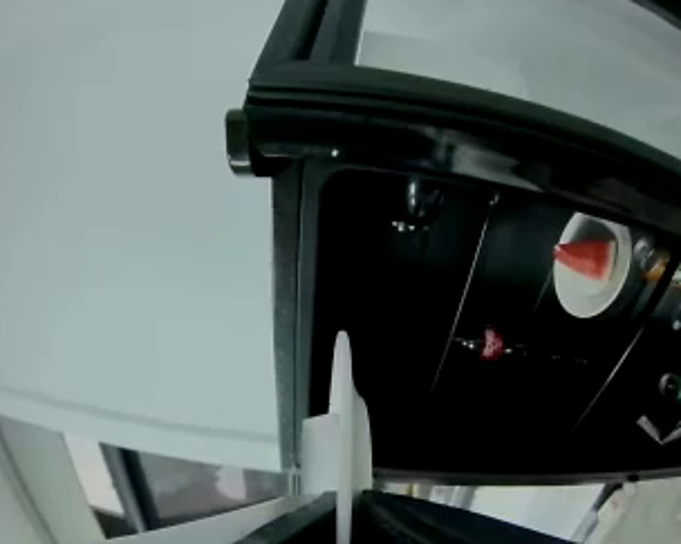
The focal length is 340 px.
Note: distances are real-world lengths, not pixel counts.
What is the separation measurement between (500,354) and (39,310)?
1.04 meters

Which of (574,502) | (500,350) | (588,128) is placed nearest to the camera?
(588,128)

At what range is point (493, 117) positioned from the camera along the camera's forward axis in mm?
133

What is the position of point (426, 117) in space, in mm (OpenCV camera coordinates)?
(35, -65, 137)

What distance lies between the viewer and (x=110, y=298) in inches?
27.39

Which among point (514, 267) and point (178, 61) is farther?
point (178, 61)

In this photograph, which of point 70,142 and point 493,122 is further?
point 70,142

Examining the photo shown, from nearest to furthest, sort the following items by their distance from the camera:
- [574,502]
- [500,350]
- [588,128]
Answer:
1. [588,128]
2. [500,350]
3. [574,502]

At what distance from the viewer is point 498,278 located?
1.586ft

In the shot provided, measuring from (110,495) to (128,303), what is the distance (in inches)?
44.94

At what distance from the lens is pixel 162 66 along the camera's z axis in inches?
23.10

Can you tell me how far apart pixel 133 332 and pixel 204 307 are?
20.1cm

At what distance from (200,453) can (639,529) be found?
51.13 inches

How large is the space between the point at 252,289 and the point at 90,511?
145.1cm

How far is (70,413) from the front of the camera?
2.460 feet

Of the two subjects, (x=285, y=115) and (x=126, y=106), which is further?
(x=126, y=106)

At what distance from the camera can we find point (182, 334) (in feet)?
2.31

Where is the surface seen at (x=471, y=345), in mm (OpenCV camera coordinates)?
(200, 109, 486)

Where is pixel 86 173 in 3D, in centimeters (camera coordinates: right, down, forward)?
(-53.9, -22.7, 63.8)

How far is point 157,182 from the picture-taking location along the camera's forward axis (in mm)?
640

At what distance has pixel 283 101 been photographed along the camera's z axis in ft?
0.45

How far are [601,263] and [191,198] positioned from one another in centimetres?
67.9

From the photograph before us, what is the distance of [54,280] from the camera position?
0.69 m
